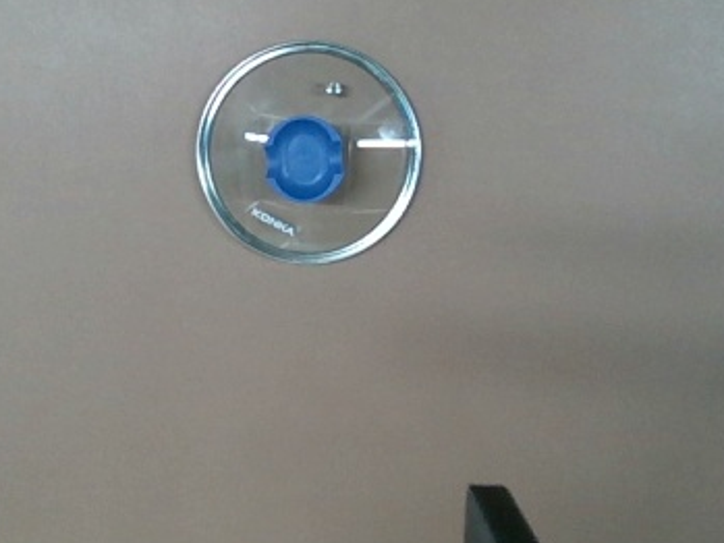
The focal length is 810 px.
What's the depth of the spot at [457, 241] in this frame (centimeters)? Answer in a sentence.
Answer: The range from the camera to the spot at [457, 241] is 64.0 cm.
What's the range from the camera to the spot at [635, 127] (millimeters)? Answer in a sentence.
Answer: The spot at [635, 127] lies at roughly 625 mm from the camera.
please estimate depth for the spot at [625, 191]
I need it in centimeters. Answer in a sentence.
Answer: From the lens, the spot at [625, 191] is about 63.5 cm away.
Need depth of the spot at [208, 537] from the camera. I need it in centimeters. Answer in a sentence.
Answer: The z-distance from the camera to the spot at [208, 537] is 68.6 cm.
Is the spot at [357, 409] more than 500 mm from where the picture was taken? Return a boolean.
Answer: true
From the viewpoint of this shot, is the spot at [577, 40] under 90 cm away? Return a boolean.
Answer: true
